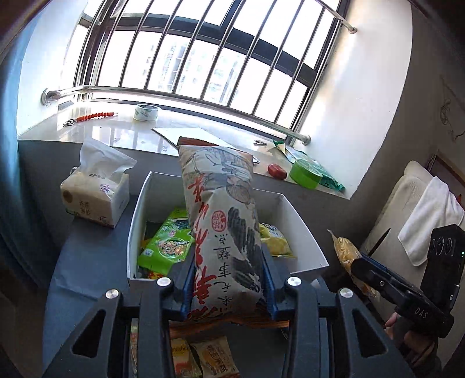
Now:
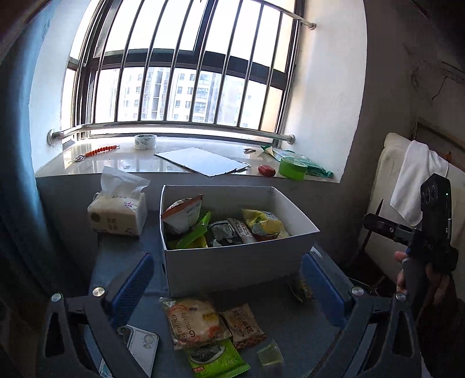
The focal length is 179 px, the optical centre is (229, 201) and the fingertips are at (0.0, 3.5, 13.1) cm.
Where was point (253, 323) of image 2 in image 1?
[229, 361]
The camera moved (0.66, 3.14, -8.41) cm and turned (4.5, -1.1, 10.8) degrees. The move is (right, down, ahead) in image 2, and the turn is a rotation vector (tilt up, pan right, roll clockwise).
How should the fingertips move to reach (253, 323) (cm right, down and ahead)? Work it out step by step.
Match in image 1: (229, 361)
Lens distortion: too large to triangulate
Estimated depth ≈ 23.9 cm
Right of the camera ≈ 3.9 cm
Down from the camera ≈ 19.7 cm
Offset = (right, down, depth) − fingertips = (3.9, 19.7, 23.9) − (0.0, 3.5, 13.1) = (3.9, 16.2, 10.8) cm
Would closing now pinch that exact spot? no
